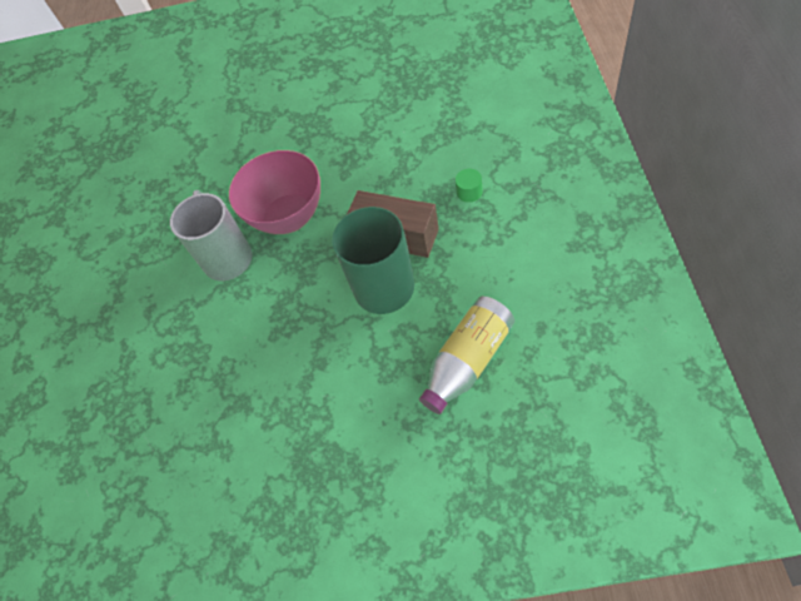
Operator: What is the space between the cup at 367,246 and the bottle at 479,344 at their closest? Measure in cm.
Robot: 8.2cm.
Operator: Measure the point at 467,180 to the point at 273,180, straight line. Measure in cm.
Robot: 28.0cm.
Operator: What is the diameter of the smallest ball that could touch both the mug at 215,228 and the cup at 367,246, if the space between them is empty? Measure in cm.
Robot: 15.4cm.
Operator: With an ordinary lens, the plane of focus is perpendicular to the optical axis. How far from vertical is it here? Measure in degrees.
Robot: 60 deg.
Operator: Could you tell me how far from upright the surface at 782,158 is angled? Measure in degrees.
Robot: 0 deg.
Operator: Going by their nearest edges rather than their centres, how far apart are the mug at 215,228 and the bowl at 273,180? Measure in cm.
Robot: 0.8cm.
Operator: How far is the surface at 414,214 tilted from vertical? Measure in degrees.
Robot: 90 deg.
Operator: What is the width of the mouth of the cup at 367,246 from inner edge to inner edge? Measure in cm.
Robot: 8.0cm.
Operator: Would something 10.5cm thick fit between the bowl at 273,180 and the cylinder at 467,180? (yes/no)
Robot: Yes.
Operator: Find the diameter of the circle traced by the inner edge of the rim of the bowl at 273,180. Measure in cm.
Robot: 12.2cm.
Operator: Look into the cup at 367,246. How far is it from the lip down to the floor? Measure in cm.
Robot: 11.3cm.
